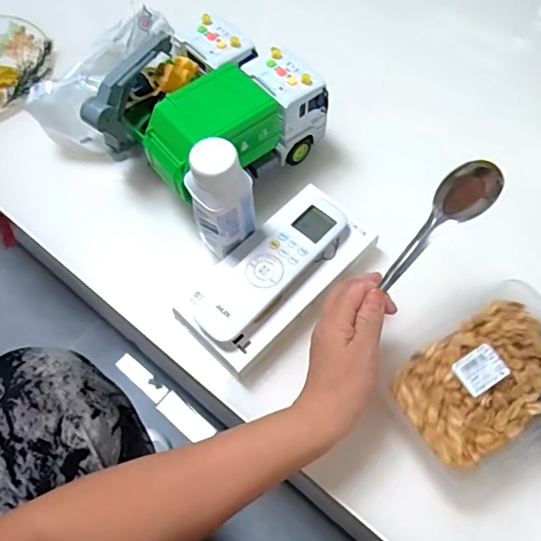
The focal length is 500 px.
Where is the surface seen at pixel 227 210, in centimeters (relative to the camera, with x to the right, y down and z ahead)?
(-3.7, -5.2, 42.9)

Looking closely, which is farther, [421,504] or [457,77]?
[457,77]

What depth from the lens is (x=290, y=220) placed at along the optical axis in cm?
48.1

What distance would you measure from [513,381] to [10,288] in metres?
0.91

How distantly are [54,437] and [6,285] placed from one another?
2.316 feet

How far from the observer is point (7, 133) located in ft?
1.96

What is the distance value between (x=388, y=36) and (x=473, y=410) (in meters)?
1.01

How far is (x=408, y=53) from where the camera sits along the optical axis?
1.17 meters

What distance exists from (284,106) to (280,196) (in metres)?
0.12

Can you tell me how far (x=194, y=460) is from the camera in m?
0.33

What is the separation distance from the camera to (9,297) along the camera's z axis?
3.224ft

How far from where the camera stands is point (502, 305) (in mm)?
443

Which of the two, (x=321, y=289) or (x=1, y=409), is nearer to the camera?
(x=1, y=409)

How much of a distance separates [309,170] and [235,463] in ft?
1.14

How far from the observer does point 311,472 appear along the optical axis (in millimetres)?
419

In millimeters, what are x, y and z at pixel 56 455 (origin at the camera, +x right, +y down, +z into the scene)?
(-166, 143, 386)

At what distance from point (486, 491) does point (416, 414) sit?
0.09 metres

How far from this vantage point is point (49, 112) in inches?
21.64

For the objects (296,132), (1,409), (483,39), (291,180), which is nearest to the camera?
(1,409)

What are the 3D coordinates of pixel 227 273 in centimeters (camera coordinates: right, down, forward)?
(-3.9, 0.3, 45.8)

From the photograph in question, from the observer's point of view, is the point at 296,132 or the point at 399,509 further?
the point at 296,132

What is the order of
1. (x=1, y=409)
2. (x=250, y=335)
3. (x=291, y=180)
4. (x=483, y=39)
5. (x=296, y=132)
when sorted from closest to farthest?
(x=1, y=409) < (x=250, y=335) < (x=296, y=132) < (x=291, y=180) < (x=483, y=39)

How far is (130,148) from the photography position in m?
0.53
